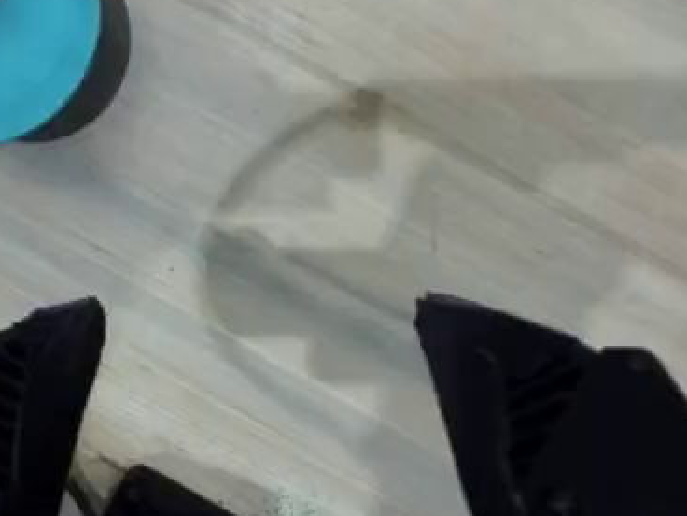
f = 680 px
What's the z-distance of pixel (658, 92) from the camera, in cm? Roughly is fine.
Roughly 35cm.
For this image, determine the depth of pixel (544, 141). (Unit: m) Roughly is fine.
Estimated at 0.35m.
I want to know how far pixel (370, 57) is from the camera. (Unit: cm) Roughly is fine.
It's about 34cm away.
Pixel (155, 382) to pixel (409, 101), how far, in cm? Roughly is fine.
Around 21cm.
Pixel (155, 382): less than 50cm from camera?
yes
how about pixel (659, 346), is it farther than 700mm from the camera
no
